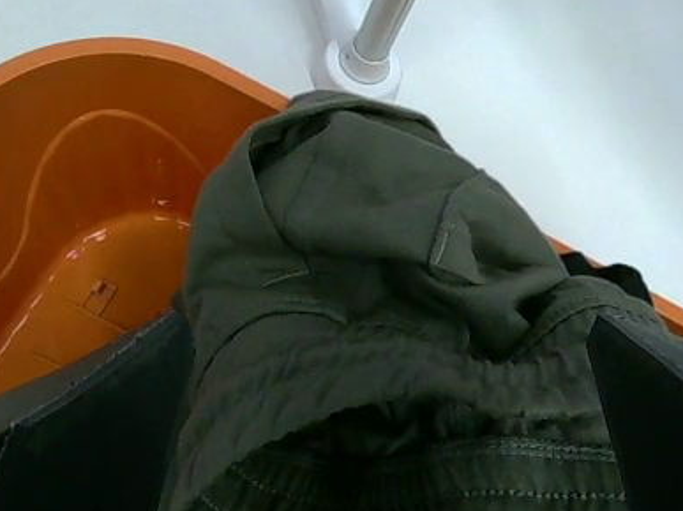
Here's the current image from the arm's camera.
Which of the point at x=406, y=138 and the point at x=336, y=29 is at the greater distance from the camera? My answer is the point at x=336, y=29.
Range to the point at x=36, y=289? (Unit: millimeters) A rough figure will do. It's roughly 379 mm from the lens.
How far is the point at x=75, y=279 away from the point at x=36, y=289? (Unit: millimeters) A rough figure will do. Estimated: 20 mm.
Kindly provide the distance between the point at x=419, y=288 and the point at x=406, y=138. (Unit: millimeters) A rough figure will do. Roughly 50 mm.
